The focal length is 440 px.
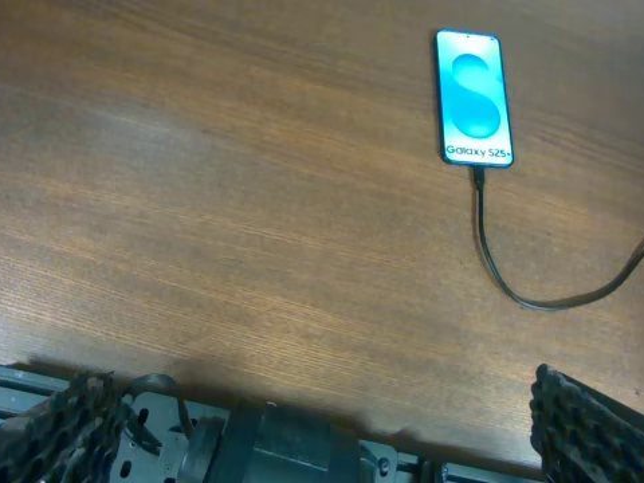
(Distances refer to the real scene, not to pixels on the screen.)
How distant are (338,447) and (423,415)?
0.183 metres

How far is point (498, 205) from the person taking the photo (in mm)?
431

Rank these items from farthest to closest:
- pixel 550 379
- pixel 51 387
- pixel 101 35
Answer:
pixel 101 35, pixel 51 387, pixel 550 379

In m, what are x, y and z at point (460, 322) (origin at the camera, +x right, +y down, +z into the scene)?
(0.127, 0.074, 0.393)

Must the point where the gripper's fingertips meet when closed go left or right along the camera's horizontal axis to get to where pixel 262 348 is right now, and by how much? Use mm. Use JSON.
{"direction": "left", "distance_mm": 51}

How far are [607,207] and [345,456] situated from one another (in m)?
0.403

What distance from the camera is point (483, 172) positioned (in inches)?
17.24

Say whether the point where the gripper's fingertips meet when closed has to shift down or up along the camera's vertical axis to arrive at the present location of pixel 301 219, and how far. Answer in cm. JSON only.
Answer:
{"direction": "up", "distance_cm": 5.4}

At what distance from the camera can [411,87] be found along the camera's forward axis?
0.454m

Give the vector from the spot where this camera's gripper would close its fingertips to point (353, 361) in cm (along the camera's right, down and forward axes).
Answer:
(2.6, 6.8, 27.6)

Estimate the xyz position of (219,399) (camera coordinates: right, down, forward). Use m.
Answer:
(-0.082, 0.126, 0.349)

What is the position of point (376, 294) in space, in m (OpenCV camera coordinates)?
(0.049, 0.047, 0.390)

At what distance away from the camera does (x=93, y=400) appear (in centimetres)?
8.5

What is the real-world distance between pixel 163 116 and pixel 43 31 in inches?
5.55

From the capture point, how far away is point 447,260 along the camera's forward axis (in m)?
0.408

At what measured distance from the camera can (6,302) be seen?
0.346 metres

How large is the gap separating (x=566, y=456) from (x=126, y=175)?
1.275 feet

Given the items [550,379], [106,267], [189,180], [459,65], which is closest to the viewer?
[550,379]

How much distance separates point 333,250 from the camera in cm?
39.5

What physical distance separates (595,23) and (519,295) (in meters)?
0.365

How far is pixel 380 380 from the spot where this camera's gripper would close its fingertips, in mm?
292

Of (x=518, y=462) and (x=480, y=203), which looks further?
(x=480, y=203)

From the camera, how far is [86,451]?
0.083m

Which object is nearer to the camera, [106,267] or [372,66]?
[106,267]

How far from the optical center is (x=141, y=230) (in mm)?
376

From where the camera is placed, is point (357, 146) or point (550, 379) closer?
point (550, 379)

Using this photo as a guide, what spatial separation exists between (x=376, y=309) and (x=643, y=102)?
410 millimetres
